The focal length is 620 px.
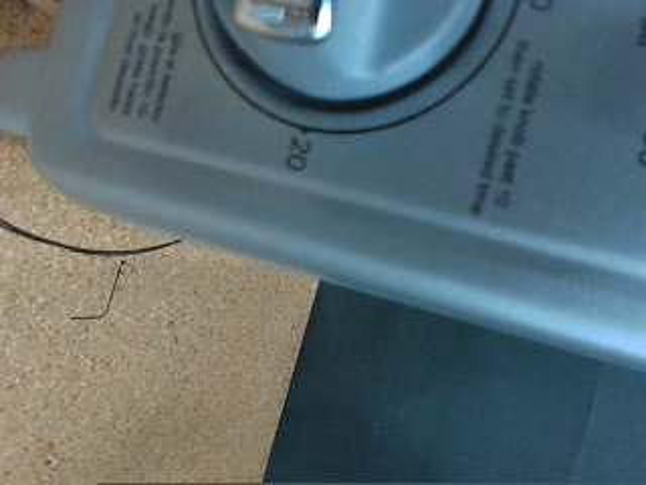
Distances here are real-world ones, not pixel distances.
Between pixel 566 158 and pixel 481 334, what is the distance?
0.35 m

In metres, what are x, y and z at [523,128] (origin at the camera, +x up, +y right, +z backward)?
(0.013, 0.023, -0.074)

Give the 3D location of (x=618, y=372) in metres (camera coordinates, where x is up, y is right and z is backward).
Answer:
(-0.082, 0.177, -0.384)

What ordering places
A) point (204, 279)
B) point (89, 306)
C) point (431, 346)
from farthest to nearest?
point (431, 346) → point (204, 279) → point (89, 306)

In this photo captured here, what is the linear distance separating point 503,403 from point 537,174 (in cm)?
35.7

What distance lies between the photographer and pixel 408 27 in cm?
7.2

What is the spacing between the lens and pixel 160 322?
0.27 m

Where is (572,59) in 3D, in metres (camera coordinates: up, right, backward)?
(0.021, 0.028, -0.073)

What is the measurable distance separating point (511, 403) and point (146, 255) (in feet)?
0.86

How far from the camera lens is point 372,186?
0.08 m

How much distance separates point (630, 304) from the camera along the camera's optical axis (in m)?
0.07

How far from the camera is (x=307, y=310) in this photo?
1.456ft

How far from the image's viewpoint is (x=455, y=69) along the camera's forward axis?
7.6 centimetres

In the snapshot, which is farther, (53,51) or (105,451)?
(105,451)

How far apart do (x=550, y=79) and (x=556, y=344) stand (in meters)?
0.03

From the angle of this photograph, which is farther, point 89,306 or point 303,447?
point 303,447

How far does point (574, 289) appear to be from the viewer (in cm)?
7.1

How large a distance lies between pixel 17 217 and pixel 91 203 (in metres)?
0.11

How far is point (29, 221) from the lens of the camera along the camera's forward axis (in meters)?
0.19

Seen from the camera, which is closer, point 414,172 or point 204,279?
point 414,172

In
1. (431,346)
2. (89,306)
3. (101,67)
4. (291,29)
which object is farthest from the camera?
(431,346)

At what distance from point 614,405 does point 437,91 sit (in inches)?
14.36

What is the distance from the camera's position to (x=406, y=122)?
0.08 metres
